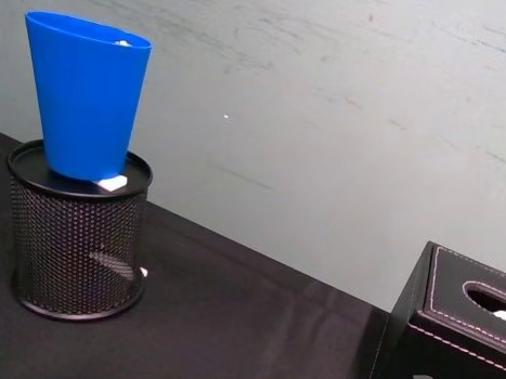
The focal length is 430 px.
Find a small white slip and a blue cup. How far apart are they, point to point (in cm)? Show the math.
Small white slip: at (113, 183), depth ~ 26.1 cm
Blue cup: at (87, 96), depth ~ 22.4 cm
Gap in the image plane ~ 4.0 cm
Depth gap = 26.1 - 22.4 = 3.7 cm
Distance = sqrt(gap in the image plane**2 + depth gap**2) = sqrt(4.0**2 + 3.7**2) = 5.4 cm
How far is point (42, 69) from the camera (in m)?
0.22
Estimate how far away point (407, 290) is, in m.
0.34
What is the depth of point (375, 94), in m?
0.64
